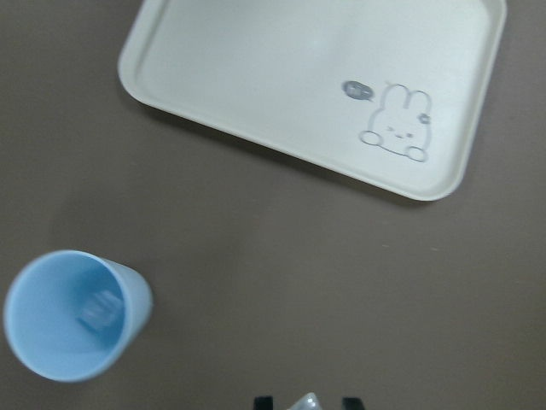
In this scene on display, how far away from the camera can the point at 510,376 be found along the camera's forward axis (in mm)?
319

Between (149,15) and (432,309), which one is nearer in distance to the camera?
(432,309)

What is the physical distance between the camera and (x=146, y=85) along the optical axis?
349 mm

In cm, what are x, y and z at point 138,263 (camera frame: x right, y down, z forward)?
(-11.2, 5.0, 32.7)

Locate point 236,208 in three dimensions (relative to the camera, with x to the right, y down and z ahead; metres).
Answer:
(-0.032, 0.004, 0.335)

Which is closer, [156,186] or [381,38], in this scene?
[156,186]

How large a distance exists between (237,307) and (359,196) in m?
0.139

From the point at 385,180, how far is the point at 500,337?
6.27 inches

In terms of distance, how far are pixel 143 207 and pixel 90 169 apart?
0.057 m

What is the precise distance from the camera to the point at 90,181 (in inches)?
13.26

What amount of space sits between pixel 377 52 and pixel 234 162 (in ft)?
0.540

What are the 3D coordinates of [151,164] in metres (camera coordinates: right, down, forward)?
(-0.106, -0.034, 0.340)

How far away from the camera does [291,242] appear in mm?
332

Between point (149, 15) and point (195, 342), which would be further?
point (149, 15)

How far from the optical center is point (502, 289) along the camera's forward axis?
1.080ft

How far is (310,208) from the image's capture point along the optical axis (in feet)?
1.104

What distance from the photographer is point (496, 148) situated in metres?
0.347

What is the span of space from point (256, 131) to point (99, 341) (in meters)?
0.209

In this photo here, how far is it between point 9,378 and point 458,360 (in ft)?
1.184

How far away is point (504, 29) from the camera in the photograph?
364mm

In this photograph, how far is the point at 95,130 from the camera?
34.3 cm
